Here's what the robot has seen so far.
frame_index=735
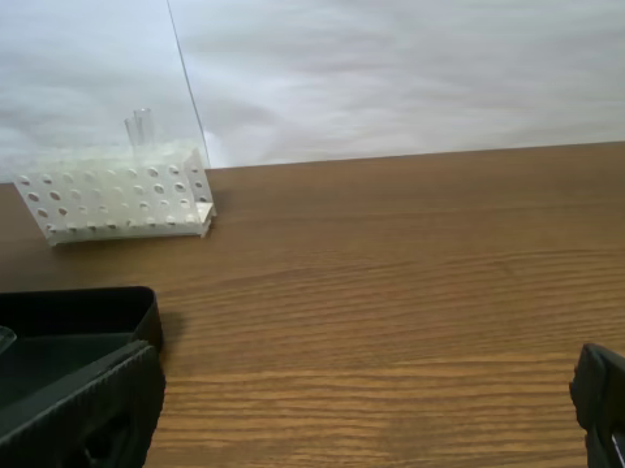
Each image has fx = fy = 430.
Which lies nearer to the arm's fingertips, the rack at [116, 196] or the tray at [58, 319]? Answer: the tray
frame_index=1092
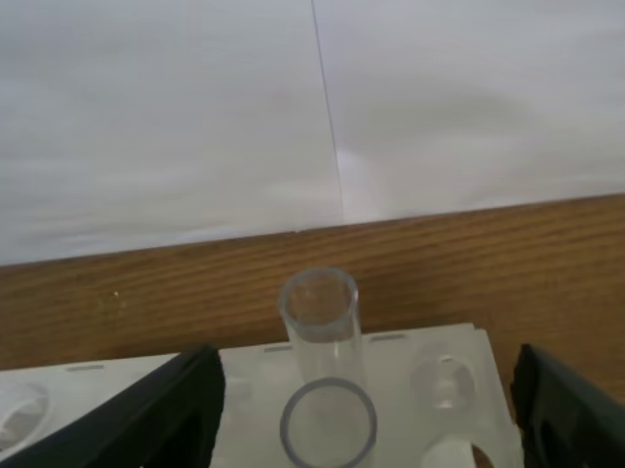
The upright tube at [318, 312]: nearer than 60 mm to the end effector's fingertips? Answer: no
